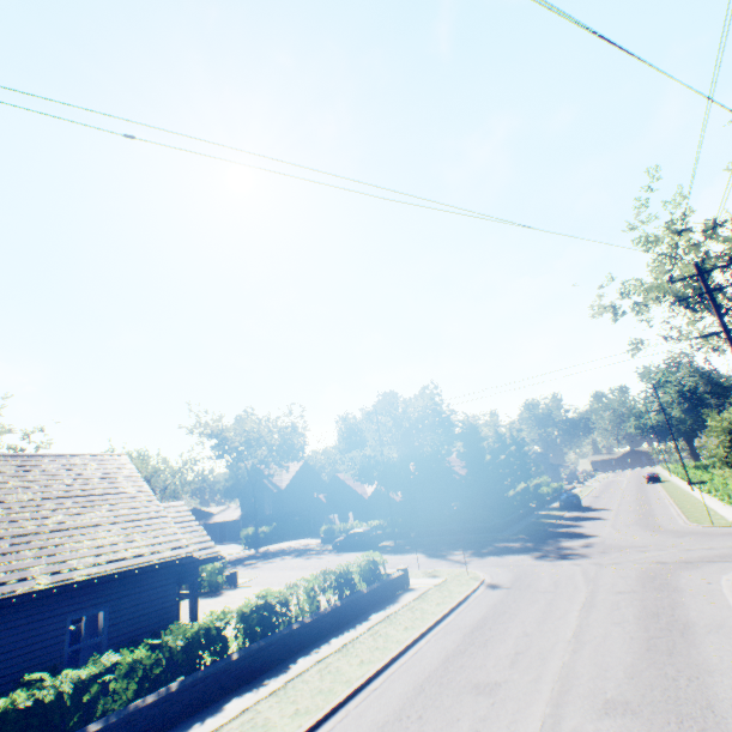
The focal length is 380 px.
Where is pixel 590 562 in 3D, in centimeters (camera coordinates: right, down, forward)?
(1083, 958, 1843)

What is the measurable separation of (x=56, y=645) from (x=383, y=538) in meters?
26.9

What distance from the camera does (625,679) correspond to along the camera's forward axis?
8.38 metres

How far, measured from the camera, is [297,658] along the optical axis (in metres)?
11.8

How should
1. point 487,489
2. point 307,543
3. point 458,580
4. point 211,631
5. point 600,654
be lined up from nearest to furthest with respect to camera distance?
point 600,654 → point 211,631 → point 458,580 → point 487,489 → point 307,543

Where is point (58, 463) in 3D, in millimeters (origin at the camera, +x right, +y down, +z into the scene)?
(-11996, 3849, 14873)

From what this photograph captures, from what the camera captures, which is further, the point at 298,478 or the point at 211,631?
the point at 298,478

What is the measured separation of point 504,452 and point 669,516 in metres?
16.9

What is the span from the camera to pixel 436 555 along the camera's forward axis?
25.8 meters

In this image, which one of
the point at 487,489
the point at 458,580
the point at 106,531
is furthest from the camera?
the point at 487,489

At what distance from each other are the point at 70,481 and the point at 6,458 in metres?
2.30

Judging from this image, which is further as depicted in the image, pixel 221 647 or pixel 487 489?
pixel 487 489

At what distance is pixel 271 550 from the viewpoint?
41827 mm

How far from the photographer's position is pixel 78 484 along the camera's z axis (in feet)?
46.6

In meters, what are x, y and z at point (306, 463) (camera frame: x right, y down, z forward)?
(-10.11, 16.67, 64.47)

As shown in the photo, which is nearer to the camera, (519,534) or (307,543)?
(519,534)

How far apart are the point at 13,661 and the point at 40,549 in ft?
8.82

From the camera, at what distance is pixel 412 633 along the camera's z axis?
12511 mm

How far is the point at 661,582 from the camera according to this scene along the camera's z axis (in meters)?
14.2

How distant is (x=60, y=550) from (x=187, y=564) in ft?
12.5

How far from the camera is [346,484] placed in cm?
5214

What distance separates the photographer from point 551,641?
1072 cm

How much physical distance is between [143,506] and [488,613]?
44.0 feet
